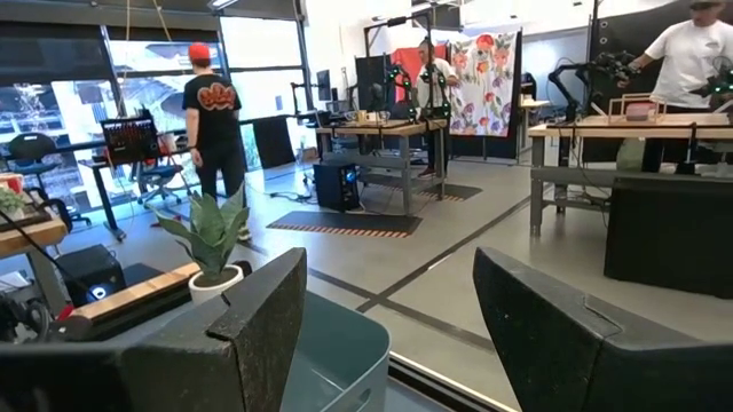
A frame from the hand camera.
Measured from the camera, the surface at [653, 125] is 228.0cm away.
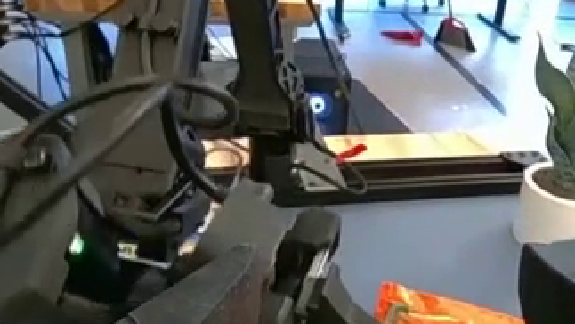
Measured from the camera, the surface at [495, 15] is 428.4cm away.
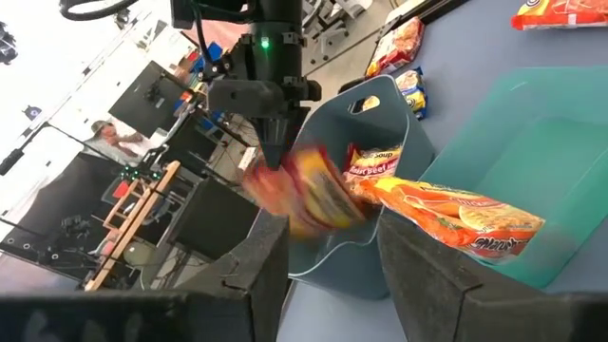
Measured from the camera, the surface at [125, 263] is 254.9cm away.
